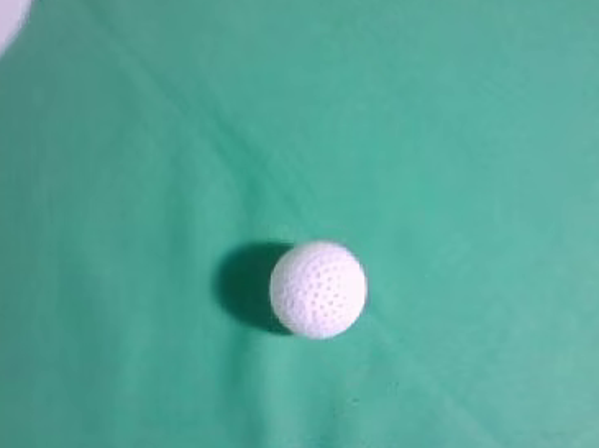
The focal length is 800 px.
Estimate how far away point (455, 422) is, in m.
0.351
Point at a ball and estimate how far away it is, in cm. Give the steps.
Location: (317, 286)
Edge pixels: (269, 290), (366, 290)
Size in the image = 366 − 269 = 97 px
Real size ≈ 3.9 cm
Distance = focal length × real size / size in the image = 800 × 3.9 / 97 = 32.2 cm
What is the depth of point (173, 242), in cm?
35.8
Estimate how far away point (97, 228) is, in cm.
35.8
